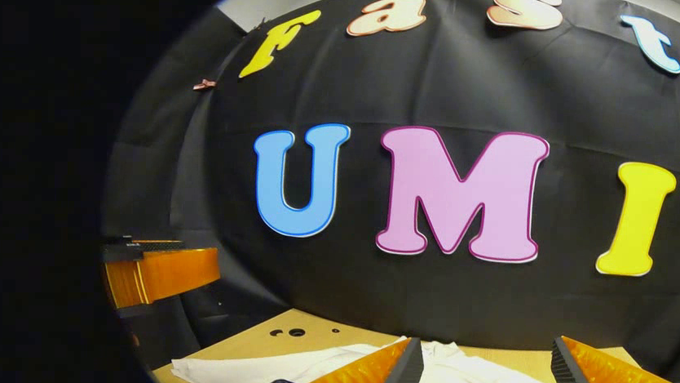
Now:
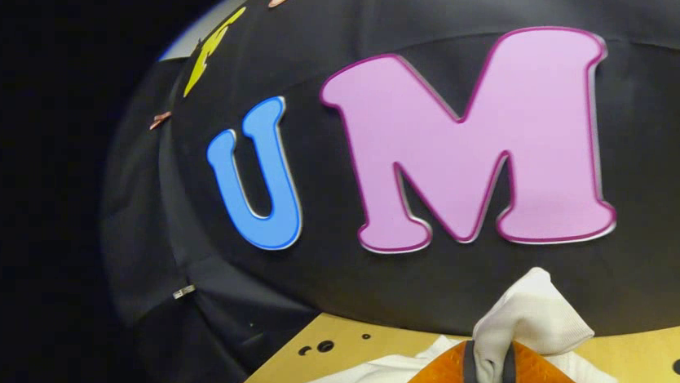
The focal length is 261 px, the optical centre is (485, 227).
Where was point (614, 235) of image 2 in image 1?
[537, 262]
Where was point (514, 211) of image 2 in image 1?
[479, 238]
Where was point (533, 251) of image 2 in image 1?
[486, 265]
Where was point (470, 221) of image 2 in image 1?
[453, 240]
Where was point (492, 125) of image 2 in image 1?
[478, 186]
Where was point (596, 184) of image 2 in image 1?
[528, 229]
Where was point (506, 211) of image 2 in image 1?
[475, 237]
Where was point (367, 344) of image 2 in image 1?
[336, 335]
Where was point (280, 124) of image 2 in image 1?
[341, 146]
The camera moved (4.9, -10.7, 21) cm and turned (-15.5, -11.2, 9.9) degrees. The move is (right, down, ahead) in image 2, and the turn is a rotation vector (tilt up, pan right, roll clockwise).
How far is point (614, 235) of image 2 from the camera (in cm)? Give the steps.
Match in image 1: (537, 262)
Lens distortion: too large to triangulate
Estimated depth ≈ 32.6 cm
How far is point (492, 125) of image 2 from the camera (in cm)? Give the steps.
Match in image 1: (478, 186)
Lens distortion: too large to triangulate
Estimated depth ≈ 27.5 cm
